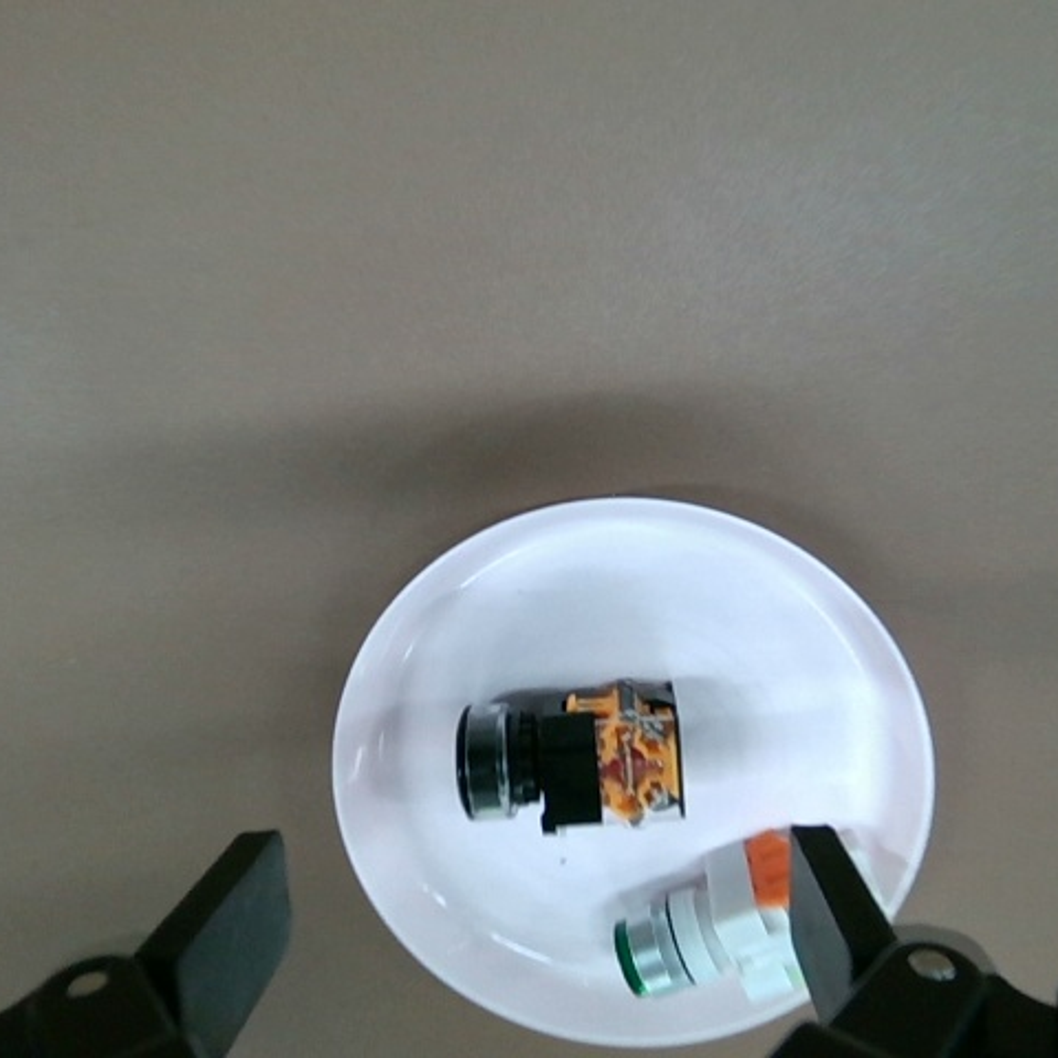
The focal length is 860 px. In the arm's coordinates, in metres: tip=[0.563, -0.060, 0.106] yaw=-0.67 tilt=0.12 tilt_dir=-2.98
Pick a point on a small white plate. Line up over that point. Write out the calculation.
Small white plate: at (580, 594)
Spot straight below the gripper: (584, 643)
Error right in the image ≈ -0.002 m
Error up in the image ≈ 0.017 m
Image right, in the arm's axes = (cos(yaw), sin(yaw)) = (cos(-0.67), sin(-0.67)) = (0.784, -0.621)
Image up, in the arm's axes = (-sin(yaw), cos(yaw)) = (0.621, 0.784)
Move = error right * image right + error up * image up = -0.002 * (0.784, -0.621) + 0.017 * (0.621, 0.784) = (0.009, 0.015) m
New position = tip + move = (0.563, -0.060) + (0.009, 0.015) = (0.572, -0.045) m
Distance to move = sqrt(0.009^2 + 0.015^2) = 0.017 m
Lined up to begin with (within 0.02 m)? 0.017 < 0.02, so yes
